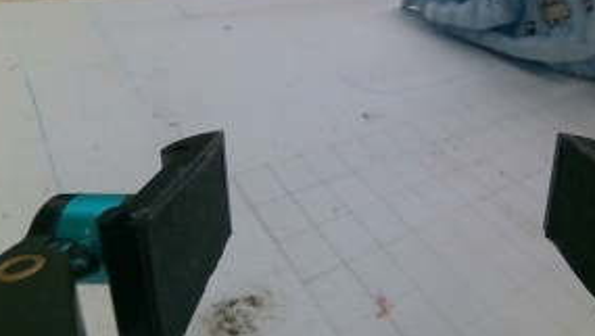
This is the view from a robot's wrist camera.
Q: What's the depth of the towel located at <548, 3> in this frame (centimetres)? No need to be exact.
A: 34
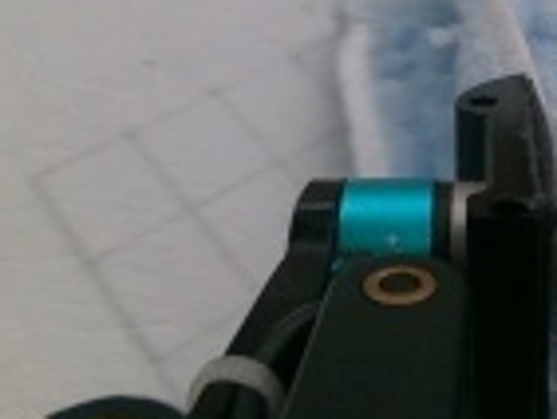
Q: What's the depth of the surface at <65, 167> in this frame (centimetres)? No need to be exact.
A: 18
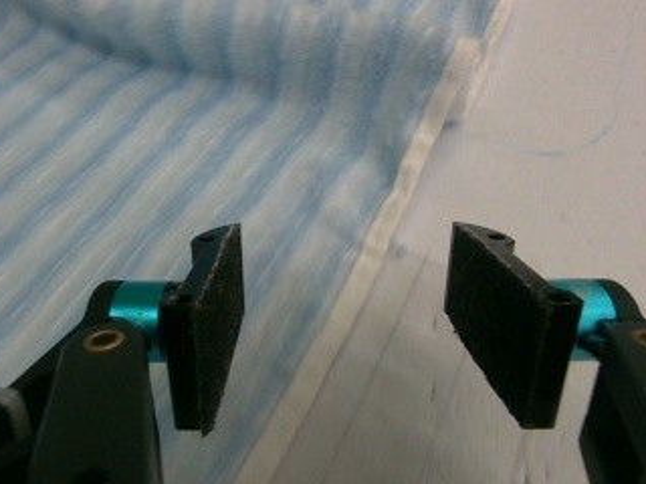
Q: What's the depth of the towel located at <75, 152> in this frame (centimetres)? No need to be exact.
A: 15
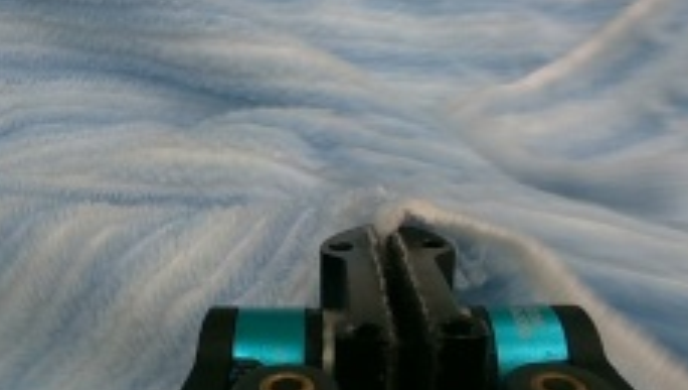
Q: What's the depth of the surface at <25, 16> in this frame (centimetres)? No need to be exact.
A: 17
